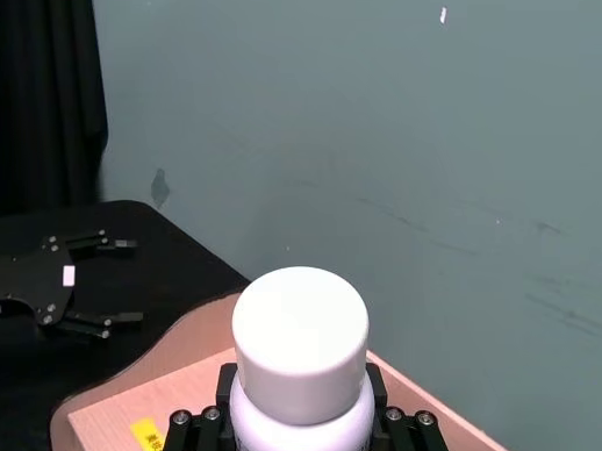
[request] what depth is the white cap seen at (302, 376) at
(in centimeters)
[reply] 10.9 cm
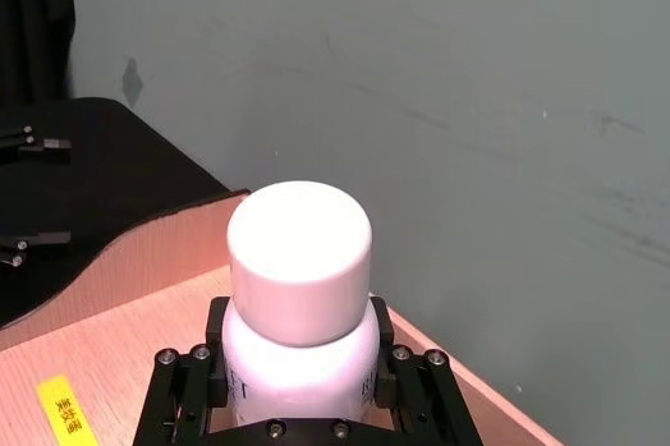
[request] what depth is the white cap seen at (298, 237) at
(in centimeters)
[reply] 12.1 cm
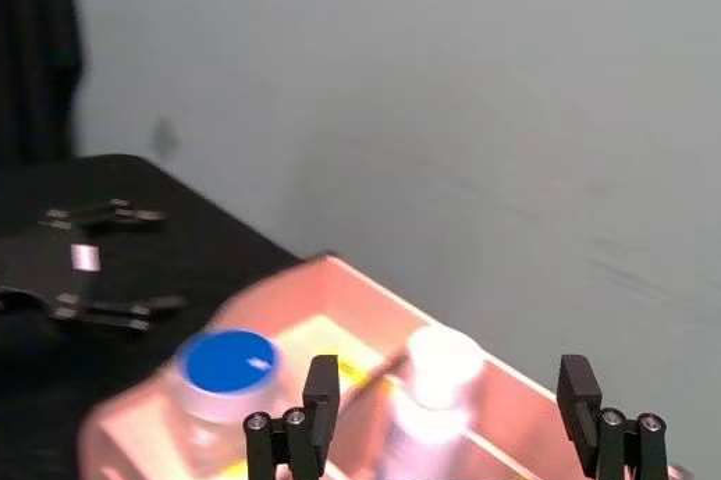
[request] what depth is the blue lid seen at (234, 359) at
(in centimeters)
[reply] 29.9 cm
